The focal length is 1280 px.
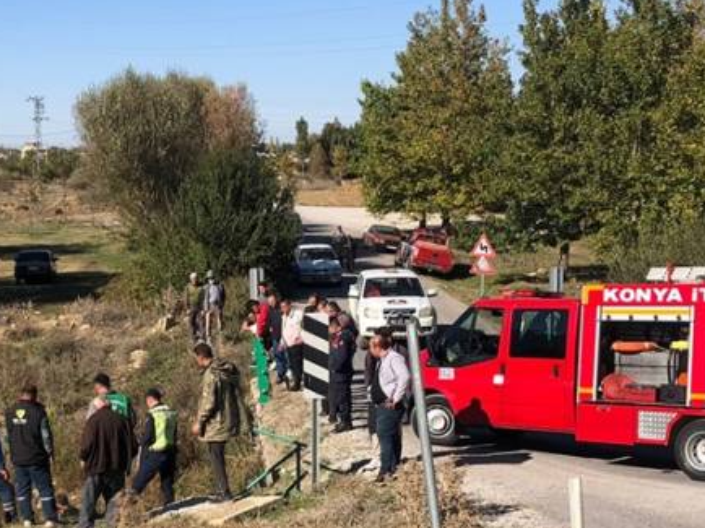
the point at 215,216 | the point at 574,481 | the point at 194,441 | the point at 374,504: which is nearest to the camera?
the point at 574,481

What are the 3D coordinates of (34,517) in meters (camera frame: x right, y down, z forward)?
(-3.75, 2.99, 14.82)

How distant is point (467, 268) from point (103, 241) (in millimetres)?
24198

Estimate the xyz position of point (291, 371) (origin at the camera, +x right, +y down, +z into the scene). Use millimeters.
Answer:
(-1073, 1880, 22366)

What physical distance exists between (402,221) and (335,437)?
60490 millimetres

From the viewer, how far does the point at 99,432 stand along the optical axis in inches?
530

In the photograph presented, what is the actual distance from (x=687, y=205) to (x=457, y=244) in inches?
845

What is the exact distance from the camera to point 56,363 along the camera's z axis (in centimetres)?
2837

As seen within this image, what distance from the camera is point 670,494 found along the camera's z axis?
13706mm

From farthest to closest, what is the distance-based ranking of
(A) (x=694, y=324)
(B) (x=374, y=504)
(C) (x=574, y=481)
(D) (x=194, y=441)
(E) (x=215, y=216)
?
(E) (x=215, y=216), (D) (x=194, y=441), (A) (x=694, y=324), (B) (x=374, y=504), (C) (x=574, y=481)

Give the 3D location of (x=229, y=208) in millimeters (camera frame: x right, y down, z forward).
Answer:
(-3767, -1677, 39226)

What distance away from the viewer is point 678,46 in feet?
109

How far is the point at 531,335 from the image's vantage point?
54.1ft

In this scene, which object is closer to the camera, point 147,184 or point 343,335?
point 343,335

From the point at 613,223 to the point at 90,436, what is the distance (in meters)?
19.8

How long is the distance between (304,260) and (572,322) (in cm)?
2860

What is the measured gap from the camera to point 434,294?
41931 mm

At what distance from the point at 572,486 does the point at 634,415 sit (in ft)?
21.5

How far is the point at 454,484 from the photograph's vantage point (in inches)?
447

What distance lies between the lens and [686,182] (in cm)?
2763

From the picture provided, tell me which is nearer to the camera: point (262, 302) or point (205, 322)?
point (262, 302)

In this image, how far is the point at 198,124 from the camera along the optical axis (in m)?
54.2

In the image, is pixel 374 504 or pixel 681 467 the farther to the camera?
pixel 681 467
